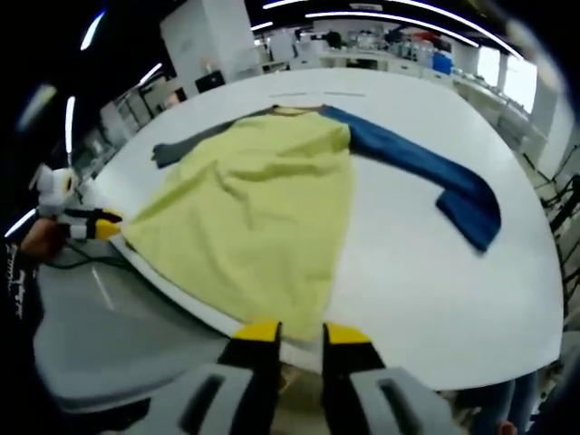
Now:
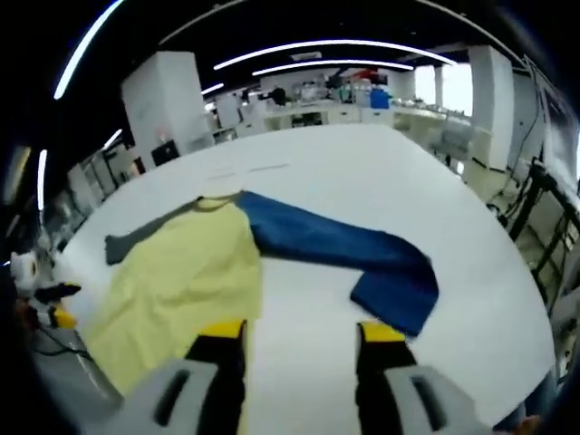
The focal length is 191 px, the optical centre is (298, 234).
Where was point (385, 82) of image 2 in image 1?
[448, 50]
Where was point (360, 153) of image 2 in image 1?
[429, 103]
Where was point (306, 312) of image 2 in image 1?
[401, 206]
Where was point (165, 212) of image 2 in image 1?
[229, 119]
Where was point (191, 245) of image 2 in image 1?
[270, 141]
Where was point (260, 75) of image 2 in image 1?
[313, 18]
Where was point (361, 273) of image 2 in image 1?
[442, 189]
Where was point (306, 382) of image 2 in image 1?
[404, 270]
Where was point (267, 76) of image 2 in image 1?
[321, 19]
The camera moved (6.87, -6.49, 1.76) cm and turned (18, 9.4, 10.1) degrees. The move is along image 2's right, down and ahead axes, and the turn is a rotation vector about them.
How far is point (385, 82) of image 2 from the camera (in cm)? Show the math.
Same point in image 1: (448, 50)
Lens distortion: too large to triangulate
Depth ≈ 353.1 cm
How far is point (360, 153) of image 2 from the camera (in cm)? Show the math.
Same point in image 1: (429, 103)
Lens distortion: too large to triangulate
Depth ≈ 50.6 cm
